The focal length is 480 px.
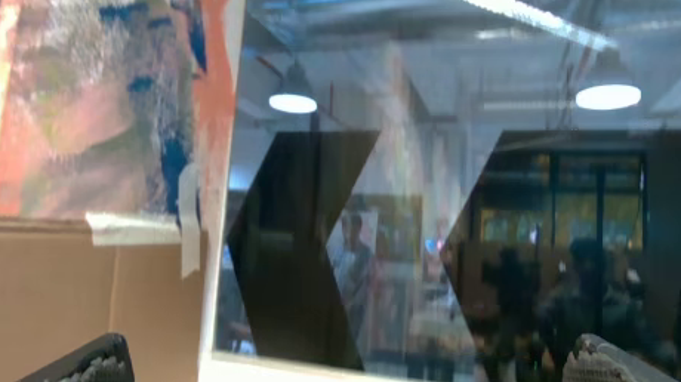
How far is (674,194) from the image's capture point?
2.287 feet

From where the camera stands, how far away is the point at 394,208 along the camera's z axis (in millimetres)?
837

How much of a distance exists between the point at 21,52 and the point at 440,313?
2.250 feet

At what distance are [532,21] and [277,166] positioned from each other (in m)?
0.516

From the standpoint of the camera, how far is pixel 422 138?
0.835 meters

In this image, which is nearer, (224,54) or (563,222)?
(563,222)

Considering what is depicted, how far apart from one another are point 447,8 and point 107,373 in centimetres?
86.7

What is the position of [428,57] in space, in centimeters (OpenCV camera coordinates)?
(15.5, -23.6, 84.7)

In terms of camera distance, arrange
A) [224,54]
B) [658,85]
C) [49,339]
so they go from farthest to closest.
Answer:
1. [224,54]
2. [658,85]
3. [49,339]

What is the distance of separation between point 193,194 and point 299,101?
0.870 feet

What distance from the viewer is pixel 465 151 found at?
80.7 cm

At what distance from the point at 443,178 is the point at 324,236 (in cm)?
23.5

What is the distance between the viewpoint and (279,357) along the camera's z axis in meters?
0.873

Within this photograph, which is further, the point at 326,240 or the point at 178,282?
the point at 326,240

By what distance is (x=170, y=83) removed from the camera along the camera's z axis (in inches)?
31.72

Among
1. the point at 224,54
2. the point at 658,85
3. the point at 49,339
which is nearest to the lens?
the point at 49,339

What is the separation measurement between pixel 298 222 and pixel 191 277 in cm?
21.2

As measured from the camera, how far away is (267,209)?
924 mm

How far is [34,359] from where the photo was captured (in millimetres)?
570

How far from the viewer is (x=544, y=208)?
755 millimetres

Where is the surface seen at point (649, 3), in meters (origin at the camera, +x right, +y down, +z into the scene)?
(0.481, -0.292, 0.738)

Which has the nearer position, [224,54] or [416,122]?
[416,122]

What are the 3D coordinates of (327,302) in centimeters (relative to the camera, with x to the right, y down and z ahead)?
(-2.2, 19.9, 85.6)
